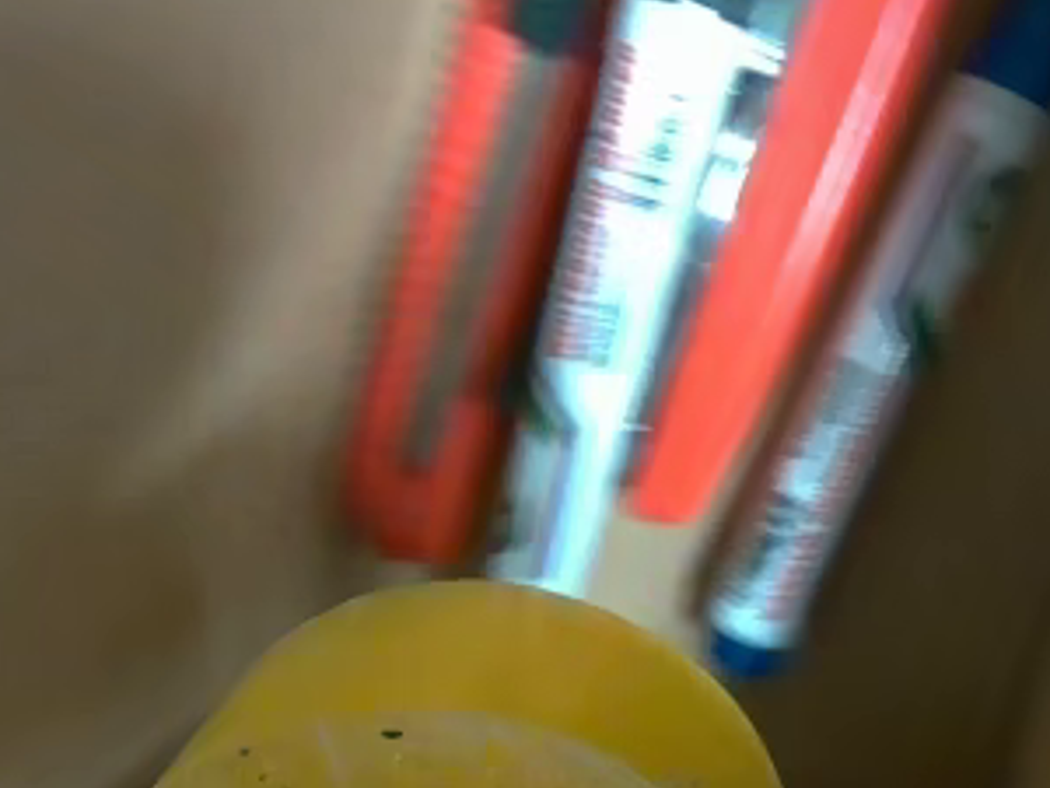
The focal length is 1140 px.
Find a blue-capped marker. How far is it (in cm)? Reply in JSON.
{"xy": [1009, 92], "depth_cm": 16.5}
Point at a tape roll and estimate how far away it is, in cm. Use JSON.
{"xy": [463, 709], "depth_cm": 8.2}
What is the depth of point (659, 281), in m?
0.180
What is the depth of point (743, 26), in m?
0.167
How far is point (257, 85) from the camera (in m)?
0.203
